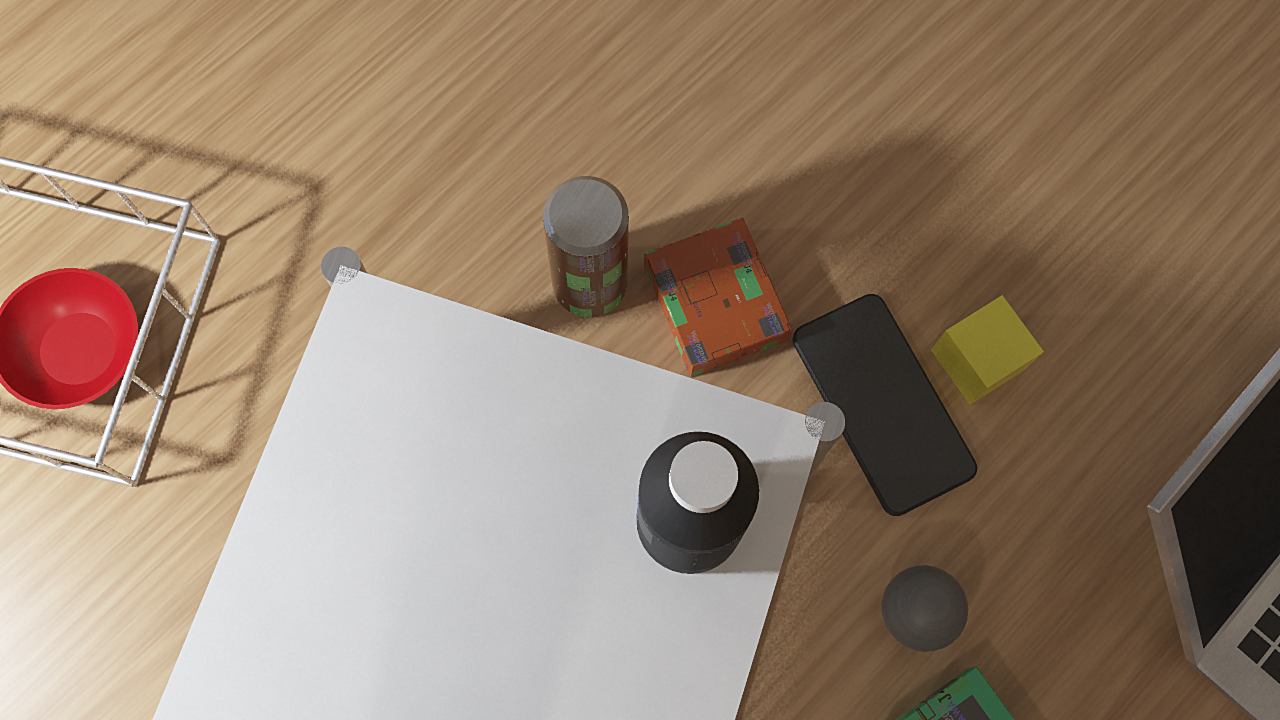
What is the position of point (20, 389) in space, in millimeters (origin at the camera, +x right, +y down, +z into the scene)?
(-416, 20, 933)

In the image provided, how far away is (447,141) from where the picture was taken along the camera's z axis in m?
1.013

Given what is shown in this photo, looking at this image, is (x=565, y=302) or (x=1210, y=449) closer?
(x=1210, y=449)

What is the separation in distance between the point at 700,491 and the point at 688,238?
15.11 inches

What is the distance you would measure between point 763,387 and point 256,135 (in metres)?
0.410

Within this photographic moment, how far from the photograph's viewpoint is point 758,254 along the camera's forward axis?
964mm

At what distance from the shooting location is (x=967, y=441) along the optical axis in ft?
3.143

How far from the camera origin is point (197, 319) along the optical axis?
973 millimetres

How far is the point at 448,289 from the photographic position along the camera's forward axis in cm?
98.2

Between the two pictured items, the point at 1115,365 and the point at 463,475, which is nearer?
the point at 463,475

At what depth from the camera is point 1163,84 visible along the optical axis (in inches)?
40.72

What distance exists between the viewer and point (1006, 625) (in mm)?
925

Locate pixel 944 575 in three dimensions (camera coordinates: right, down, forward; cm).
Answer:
(19.5, 13.8, 88.8)

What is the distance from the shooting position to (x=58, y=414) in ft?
3.128

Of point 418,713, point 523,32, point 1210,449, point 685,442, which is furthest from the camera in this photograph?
point 523,32

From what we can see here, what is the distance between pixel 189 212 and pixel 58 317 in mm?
136

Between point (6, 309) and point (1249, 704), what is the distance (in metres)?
0.865
